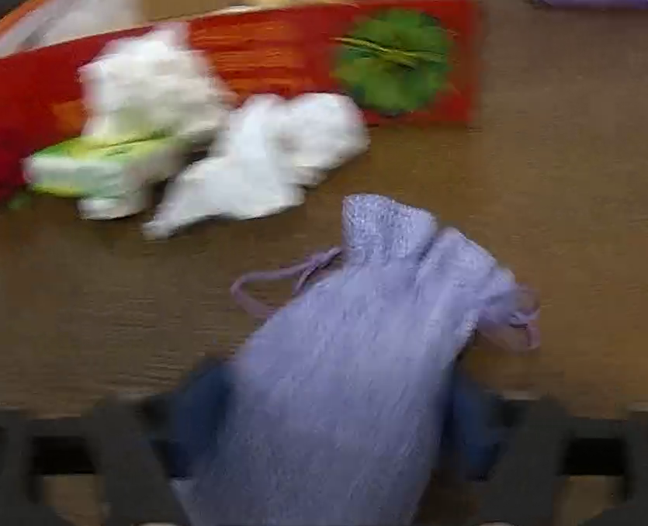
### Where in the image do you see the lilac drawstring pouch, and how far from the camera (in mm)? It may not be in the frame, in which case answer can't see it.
column 369, row 358, 128mm

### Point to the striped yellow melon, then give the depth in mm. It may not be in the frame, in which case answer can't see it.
can't see it

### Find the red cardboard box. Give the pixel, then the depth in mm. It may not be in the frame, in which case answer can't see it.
column 431, row 39, 250mm

